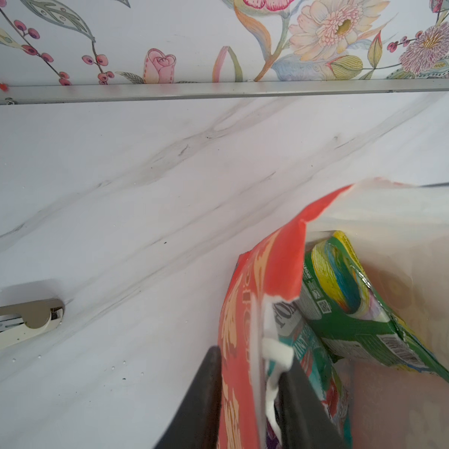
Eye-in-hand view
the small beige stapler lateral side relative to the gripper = left
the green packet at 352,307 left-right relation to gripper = right
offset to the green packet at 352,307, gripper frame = right 7.5 cm, down 5.0 cm and forward 7.5 cm
